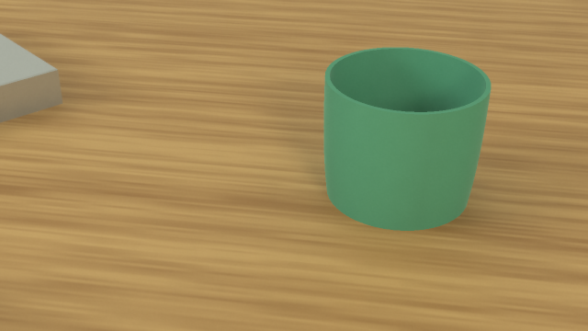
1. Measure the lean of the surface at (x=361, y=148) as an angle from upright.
Roughly 1 deg
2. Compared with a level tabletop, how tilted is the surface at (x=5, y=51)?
Roughly 0 deg
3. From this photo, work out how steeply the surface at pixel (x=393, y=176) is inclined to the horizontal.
Roughly 88 deg
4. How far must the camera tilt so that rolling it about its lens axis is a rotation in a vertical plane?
Roughly 30 deg
